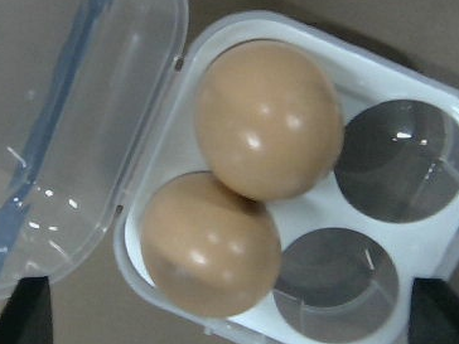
### If you moved each item into the custom-cut foam slot meant for the other, which would refuse to go in, the small white four-hole egg tray at 424,248 or the tan egg at 270,134?
the small white four-hole egg tray

### Cropping in from just one edge, from which edge, bottom or top, would the brown egg at 208,241 survive longer than the tan egg at 270,134?
top

### Which would leave less of the scene visible when the robot holds it up to its camera, the brown egg at 208,241 or the small white four-hole egg tray at 424,248?
the small white four-hole egg tray

